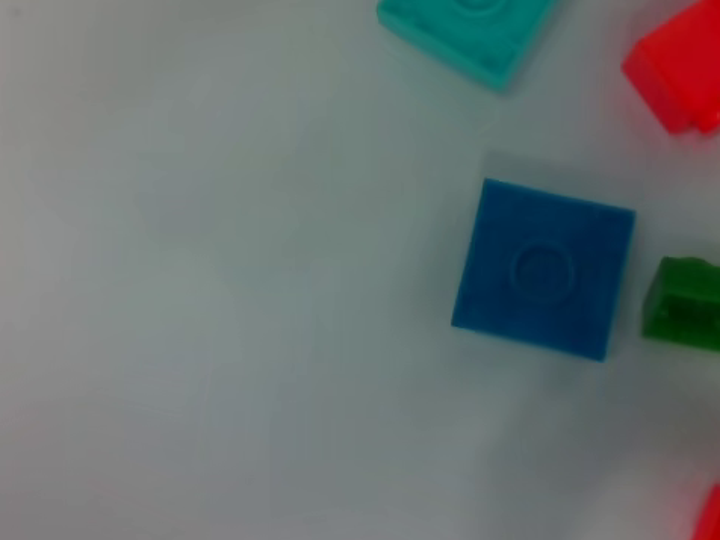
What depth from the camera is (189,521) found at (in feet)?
0.648

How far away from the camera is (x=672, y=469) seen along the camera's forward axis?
0.624ft

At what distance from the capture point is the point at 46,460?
201 mm

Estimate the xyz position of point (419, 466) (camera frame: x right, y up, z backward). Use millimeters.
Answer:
(13, -42, -195)

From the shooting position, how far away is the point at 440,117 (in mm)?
202

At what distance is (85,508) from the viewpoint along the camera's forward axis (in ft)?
0.655

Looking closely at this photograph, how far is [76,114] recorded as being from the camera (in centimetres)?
20.9

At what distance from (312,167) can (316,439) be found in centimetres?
5.9

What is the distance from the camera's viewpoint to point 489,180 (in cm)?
18.8

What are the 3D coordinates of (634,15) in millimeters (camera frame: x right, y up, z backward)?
(61, 56, -200)

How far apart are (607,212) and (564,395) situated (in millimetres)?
40

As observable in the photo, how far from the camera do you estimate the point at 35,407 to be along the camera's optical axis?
0.203 m

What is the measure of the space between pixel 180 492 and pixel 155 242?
54 millimetres

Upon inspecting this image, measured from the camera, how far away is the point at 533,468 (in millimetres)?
193

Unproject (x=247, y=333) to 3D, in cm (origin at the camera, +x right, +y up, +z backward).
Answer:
(-2.4, -1.4, -20.0)

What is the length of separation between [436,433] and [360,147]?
0.211ft

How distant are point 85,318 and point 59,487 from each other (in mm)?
36

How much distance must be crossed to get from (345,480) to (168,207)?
0.233 ft
